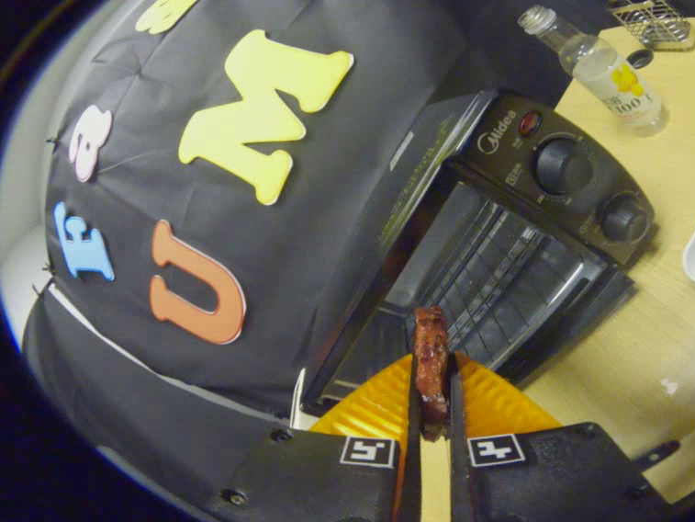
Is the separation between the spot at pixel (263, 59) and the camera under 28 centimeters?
nope

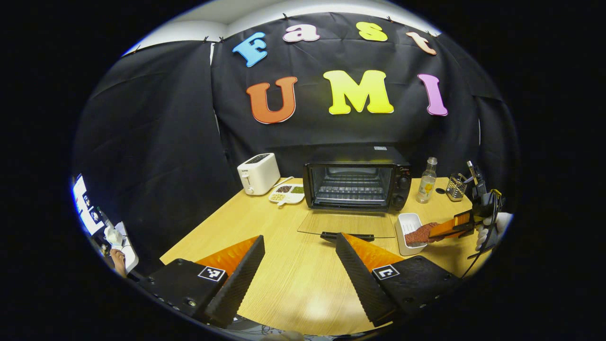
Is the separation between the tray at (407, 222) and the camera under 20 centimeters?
nope

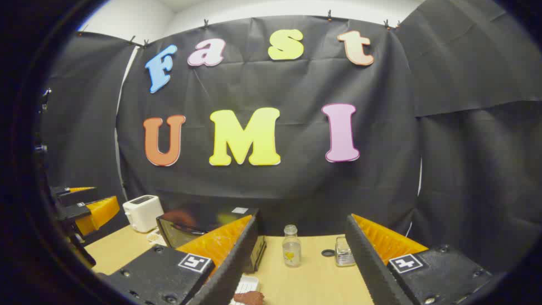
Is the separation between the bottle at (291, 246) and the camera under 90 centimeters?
yep

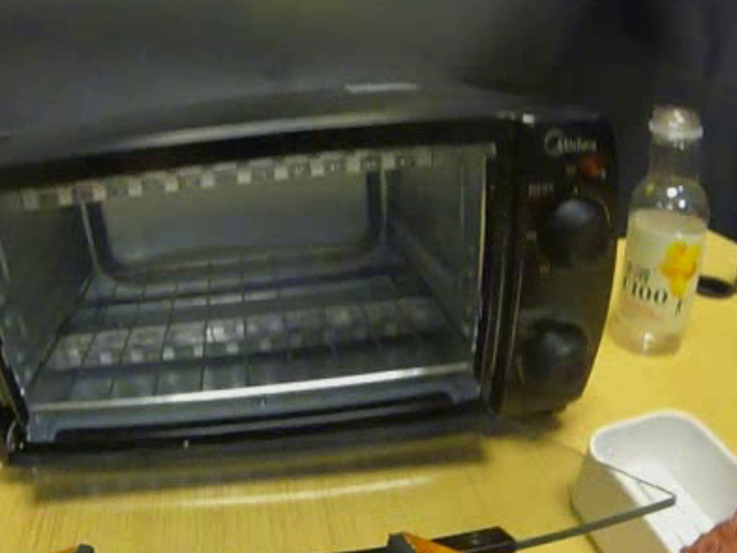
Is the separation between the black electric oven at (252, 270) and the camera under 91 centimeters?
yep

